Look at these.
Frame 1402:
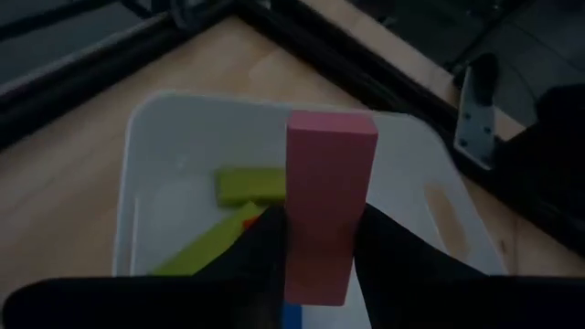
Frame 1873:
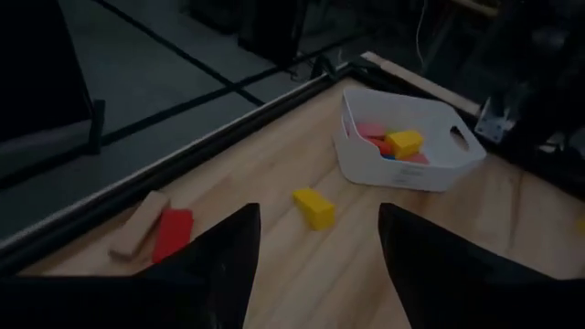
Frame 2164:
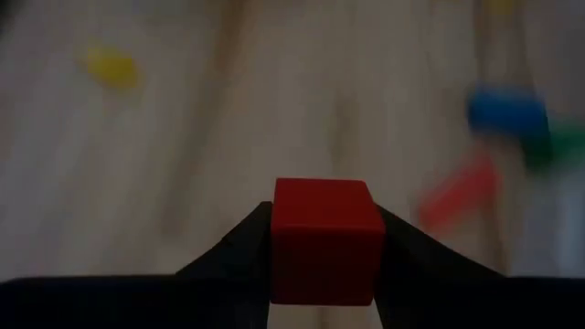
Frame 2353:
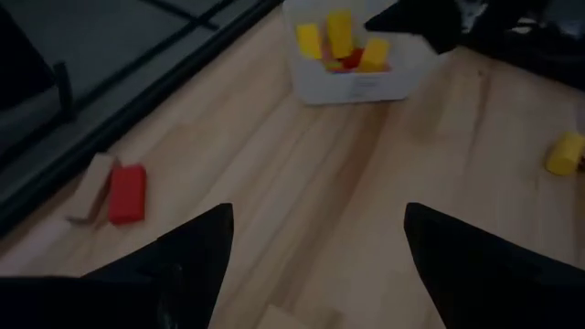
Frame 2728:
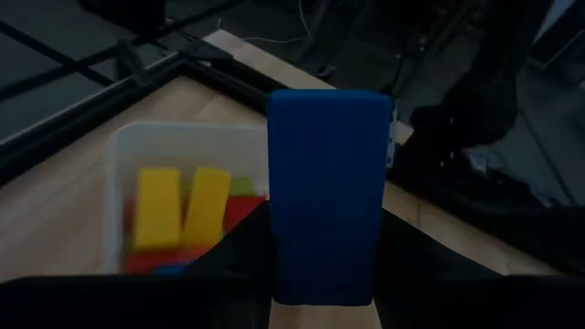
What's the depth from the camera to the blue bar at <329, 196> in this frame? approx. 7.8 cm
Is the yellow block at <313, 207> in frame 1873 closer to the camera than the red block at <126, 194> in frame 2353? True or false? false
